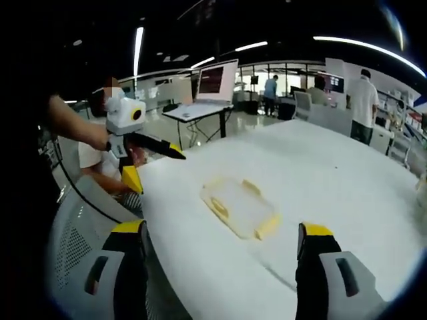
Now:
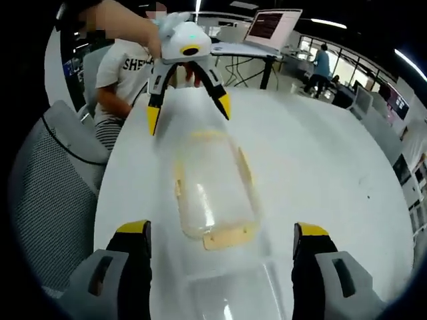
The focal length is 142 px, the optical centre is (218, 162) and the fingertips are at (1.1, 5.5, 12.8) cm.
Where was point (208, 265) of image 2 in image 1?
[266, 248]
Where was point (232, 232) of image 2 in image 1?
[266, 224]
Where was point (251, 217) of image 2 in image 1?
[271, 213]
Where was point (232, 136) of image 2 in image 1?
[230, 176]
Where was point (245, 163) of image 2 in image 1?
[252, 186]
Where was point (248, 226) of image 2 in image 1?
[273, 217]
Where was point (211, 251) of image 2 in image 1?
[262, 239]
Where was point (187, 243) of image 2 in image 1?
[244, 242]
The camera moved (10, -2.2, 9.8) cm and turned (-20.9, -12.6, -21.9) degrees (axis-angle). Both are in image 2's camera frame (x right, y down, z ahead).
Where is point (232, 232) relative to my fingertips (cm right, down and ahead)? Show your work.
Match in image 1: (266, 224)
Lens distortion: large, but it mostly cancels out here
With the camera's turn undone = (266, 224) rotated by (20.9, 12.6, 21.9) degrees = (279, 191)
Disparity in x = 279 - 232 = 47 px
Pixels from centre = 279 - 218 = 61 px
Depth = (focal length · move right - pixels from centre · move ahead) / disparity = (142 · 10 - 61 · 9.8) / 47 = (1420 - 597.8) / 47 = 822.2 / 47 = 17.5 cm
Right of the camera ≈ 1.8 cm
Down from the camera ≈ 9.5 cm
From the fingertips = (right, down, depth) - fingertips = (1.8, 9.5, 17.5) - (1.1, 5.5, 12.8) = (0.7, 4.0, 4.7) cm
Is that point where the fingertips would close? no
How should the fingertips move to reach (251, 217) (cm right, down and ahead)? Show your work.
Match in image 1: (271, 213)
Lens distortion: small
With the camera's turn undone = (271, 213) rotated by (20.9, 12.6, 21.9) degrees = (289, 184)
Disparity in x = 289 - 251 = 38 px
Pixels from centre = 289 - 218 = 71 px
Depth = (focal length · move right - pixels from centre · move ahead) / disparity = (142 · 10 - 71 · 9.8) / 38 = (1420 - 695.8) / 38 = 724.2 / 38 = 19.1 cm
Right of the camera ≈ 4.8 cm
Down from the camera ≈ 7.9 cm
From the fingertips = (right, down, depth) - fingertips = (4.8, 7.9, 19.1) - (1.1, 5.5, 12.8) = (3.7, 2.4, 6.3) cm
Is that point where the fingertips would close? no
